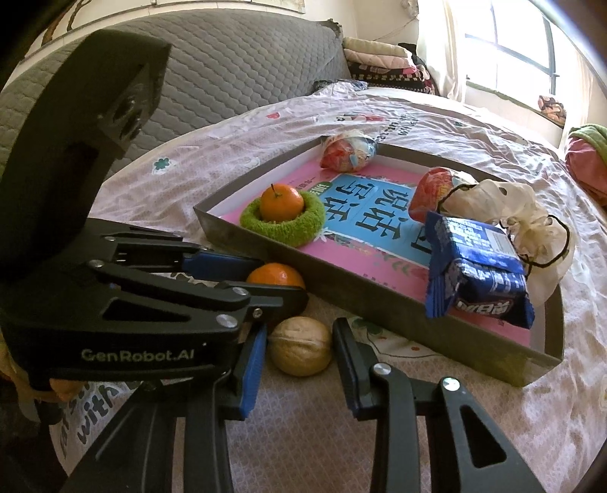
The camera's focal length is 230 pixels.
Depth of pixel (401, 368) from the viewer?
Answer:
4.3 inches
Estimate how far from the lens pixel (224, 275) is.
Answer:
5.7 inches
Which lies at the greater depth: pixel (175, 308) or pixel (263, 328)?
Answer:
Pixel (263, 328)
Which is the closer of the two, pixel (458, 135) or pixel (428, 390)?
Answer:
Pixel (428, 390)
